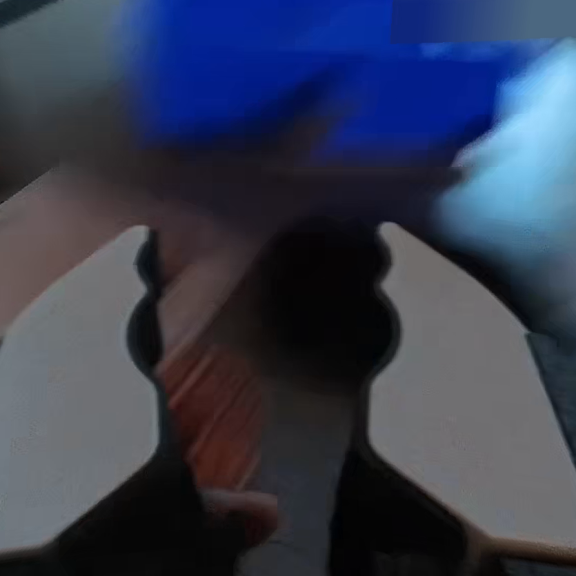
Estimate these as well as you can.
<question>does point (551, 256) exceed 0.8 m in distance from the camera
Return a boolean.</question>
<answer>false</answer>
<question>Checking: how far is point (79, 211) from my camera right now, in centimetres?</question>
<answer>38 cm</answer>
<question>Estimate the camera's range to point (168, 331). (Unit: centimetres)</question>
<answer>32 cm</answer>
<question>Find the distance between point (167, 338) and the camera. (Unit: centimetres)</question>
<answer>32 cm</answer>
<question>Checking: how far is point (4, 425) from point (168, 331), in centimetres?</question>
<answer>24 cm</answer>
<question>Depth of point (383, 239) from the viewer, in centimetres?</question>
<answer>12 cm</answer>
